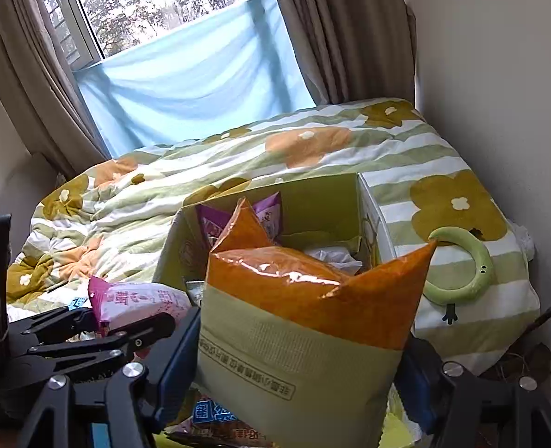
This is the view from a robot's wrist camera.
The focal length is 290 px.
distance from the point at <275, 221> to the point at <285, 370>? Give it in mm. Reply in plain English.

roughly 268 mm

distance from the point at <51, 209> to the point at <448, 354>? Give it in mm. Reply in plain English.

roughly 1615 mm

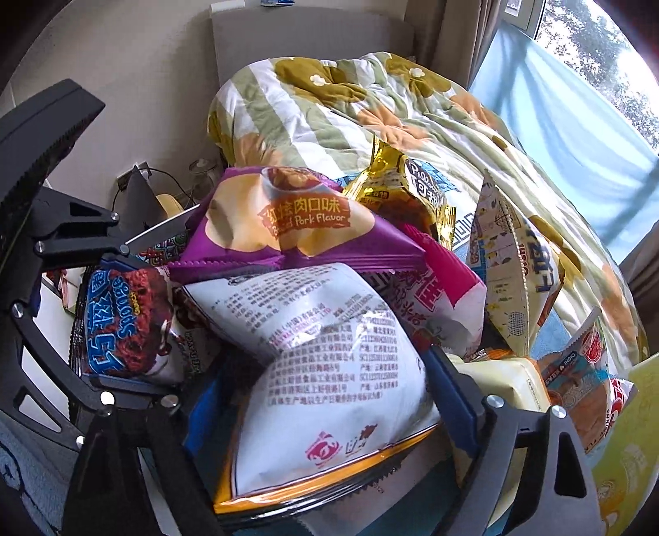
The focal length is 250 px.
distance from the point at <226, 155> to the point at <252, 254>? Give it in mm. Reply in plain English.

roughly 788 mm

distance from the point at <157, 219> to the point at <428, 395>? Give it in mm. Reply in plain English.

roughly 713 mm

